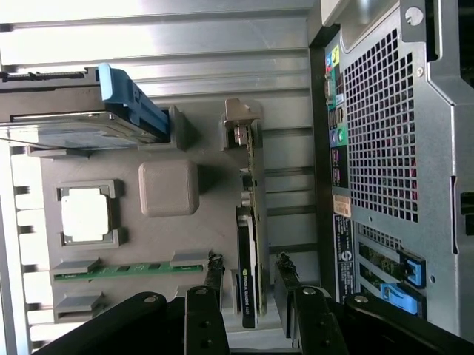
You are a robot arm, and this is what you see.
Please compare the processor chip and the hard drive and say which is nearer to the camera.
The hard drive
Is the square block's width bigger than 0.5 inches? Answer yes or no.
Yes
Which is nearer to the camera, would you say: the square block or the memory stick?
The square block
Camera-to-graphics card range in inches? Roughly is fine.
About 9 inches
